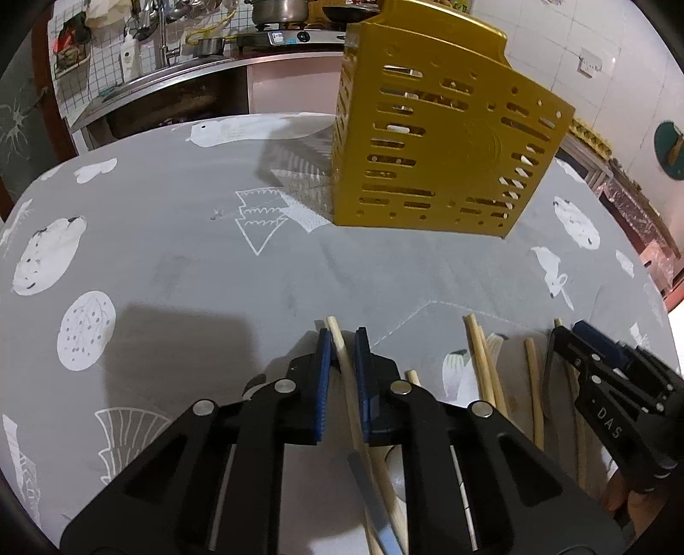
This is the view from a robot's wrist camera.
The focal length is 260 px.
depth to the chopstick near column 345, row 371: 11.4 centimeters.
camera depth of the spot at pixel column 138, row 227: 15.4 centimeters.
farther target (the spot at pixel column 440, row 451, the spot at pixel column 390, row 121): The spot at pixel column 390, row 121.
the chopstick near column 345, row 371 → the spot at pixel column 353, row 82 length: 13.6 centimeters.
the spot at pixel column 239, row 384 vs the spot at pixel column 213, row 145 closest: The spot at pixel column 239, row 384.
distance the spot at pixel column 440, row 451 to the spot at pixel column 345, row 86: 17.0 centimeters.
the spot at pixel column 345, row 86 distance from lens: 12.6 centimeters.
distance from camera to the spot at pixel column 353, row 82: 10.2 centimeters.
